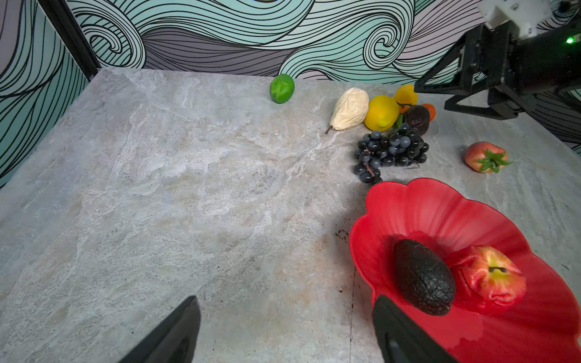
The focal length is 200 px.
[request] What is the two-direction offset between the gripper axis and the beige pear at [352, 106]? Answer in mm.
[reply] right: 134 mm and up: 34 mm
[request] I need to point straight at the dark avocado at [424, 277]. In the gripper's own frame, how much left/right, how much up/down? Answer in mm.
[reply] right: 151 mm and down: 97 mm
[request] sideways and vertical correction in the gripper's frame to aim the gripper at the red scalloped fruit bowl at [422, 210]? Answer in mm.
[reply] right: 208 mm and down: 86 mm
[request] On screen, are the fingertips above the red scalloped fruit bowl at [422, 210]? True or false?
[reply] false
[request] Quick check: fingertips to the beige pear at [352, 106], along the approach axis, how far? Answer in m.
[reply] roughly 0.378 m
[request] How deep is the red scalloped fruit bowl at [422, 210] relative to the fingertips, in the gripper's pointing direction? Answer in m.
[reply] roughly 0.199 m
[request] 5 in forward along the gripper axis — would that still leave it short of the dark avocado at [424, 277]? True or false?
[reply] false
